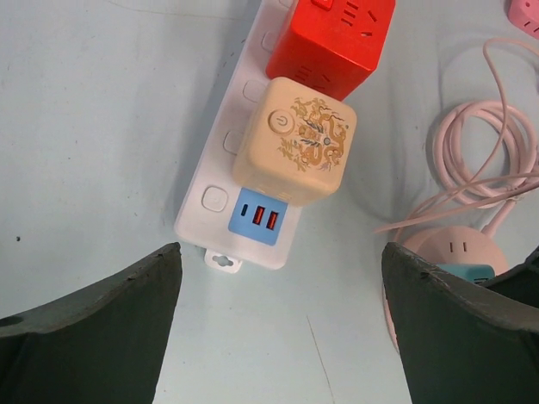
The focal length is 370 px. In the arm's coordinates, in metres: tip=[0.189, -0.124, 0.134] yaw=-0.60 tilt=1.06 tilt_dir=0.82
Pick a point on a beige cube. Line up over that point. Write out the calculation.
Beige cube: pixel (301, 128)
Spot straight below the gripper: (242, 261)
Error right in the image ≈ 0.022 m
Error up in the image ≈ 0.070 m
Image right, in the arm's axes = (cos(yaw), sin(yaw)) = (cos(-0.60), sin(-0.60)) = (0.825, -0.565)
Image up, in the arm's axes = (-sin(yaw), cos(yaw)) = (0.565, 0.825)
Move = error right * image right + error up * image up = 0.022 * (0.825, -0.565) + 0.070 * (0.565, 0.825) = (0.058, 0.045) m
Target = tip + move = (0.189, -0.124) + (0.058, 0.045) = (0.247, -0.079) m
Distance to move = sqrt(0.058^2 + 0.045^2) = 0.073 m
Lined up before moving (within 0.02 m)? 0.073 >= 0.02, so no
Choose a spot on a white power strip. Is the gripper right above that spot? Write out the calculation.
White power strip: pixel (210, 202)
Spot straight below the gripper: (242, 261)
Error right in the image ≈ -0.022 m
Error up in the image ≈ 0.038 m
Image right, in the arm's axes = (cos(yaw), sin(yaw)) = (cos(-0.60), sin(-0.60)) = (0.825, -0.565)
Image up, in the arm's axes = (-sin(yaw), cos(yaw)) = (0.565, 0.825)
Move = error right * image right + error up * image up = -0.022 * (0.825, -0.565) + 0.038 * (0.565, 0.825) = (0.003, 0.044) m
Target = tip + move = (0.189, -0.124) + (0.003, 0.044) = (0.192, -0.080) m
Distance to move = sqrt(0.003^2 + 0.044^2) = 0.044 m
Lined up (within 0.02 m)? 0.044 >= 0.02, so no
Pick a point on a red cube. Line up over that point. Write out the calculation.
Red cube: pixel (326, 53)
Spot straight below the gripper: (242, 261)
Error right in the image ≈ 0.040 m
Error up in the image ≈ 0.121 m
Image right, in the arm's axes = (cos(yaw), sin(yaw)) = (cos(-0.60), sin(-0.60)) = (0.825, -0.565)
Image up, in the arm's axes = (-sin(yaw), cos(yaw)) = (0.565, 0.825)
Move = error right * image right + error up * image up = 0.040 * (0.825, -0.565) + 0.121 * (0.565, 0.825) = (0.101, 0.077) m
Target = tip + move = (0.189, -0.124) + (0.101, 0.077) = (0.290, -0.047) m
Distance to move = sqrt(0.101^2 + 0.077^2) = 0.127 m
Lined up before moving (within 0.02 m)? 0.127 >= 0.02, so no
